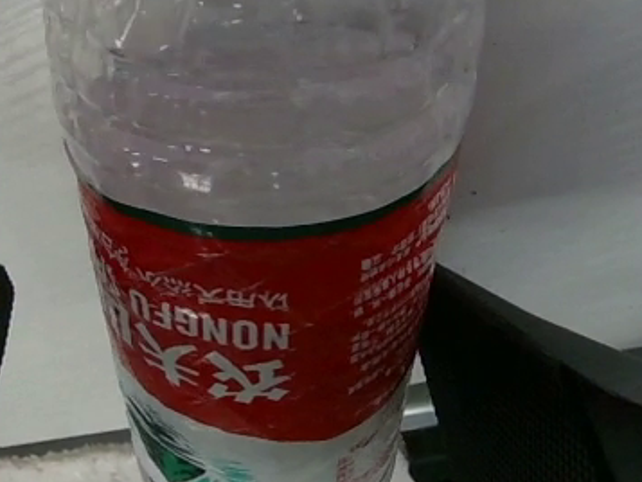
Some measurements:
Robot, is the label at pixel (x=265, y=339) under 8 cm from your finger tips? Yes.
